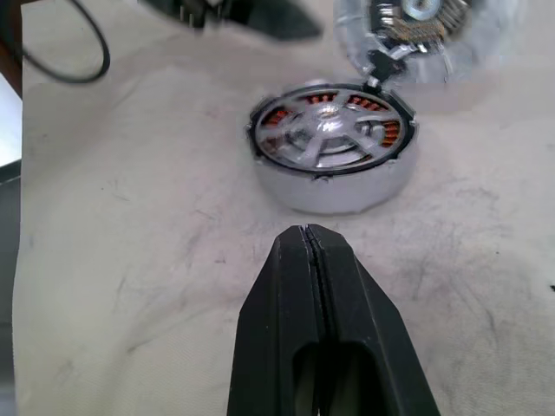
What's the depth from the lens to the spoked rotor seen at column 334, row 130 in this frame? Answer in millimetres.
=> 183 millimeters.
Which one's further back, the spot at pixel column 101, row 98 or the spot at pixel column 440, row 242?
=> The spot at pixel column 101, row 98.
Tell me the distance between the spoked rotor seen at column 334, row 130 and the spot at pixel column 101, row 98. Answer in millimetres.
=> 218 millimeters.
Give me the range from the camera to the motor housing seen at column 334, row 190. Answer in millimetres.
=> 167 millimeters.
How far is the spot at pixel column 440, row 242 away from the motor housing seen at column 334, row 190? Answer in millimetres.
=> 54 millimeters.
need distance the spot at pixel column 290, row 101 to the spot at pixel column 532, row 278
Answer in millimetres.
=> 147 millimeters.
